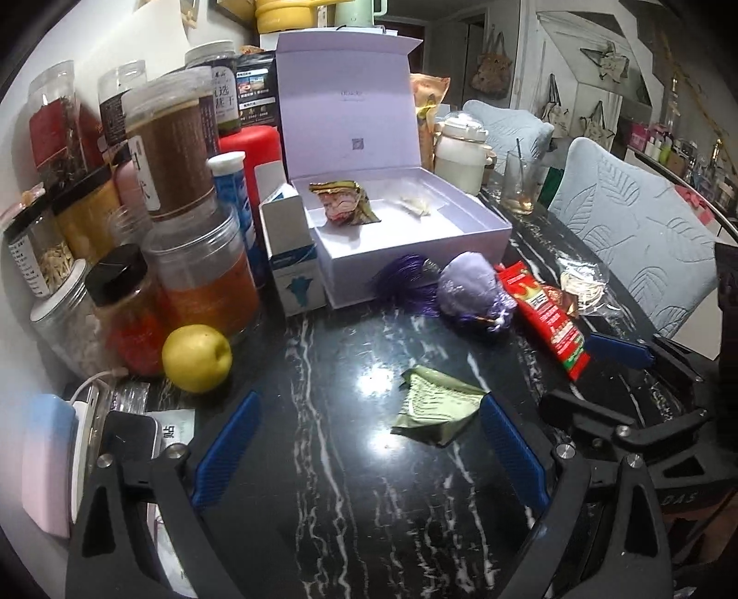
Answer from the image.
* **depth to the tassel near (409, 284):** 27 centimetres
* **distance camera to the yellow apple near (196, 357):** 17 centimetres
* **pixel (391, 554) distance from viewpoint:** 13 centimetres
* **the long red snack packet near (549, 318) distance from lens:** 24 centimetres
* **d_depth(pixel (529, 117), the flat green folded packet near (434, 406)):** 41 centimetres
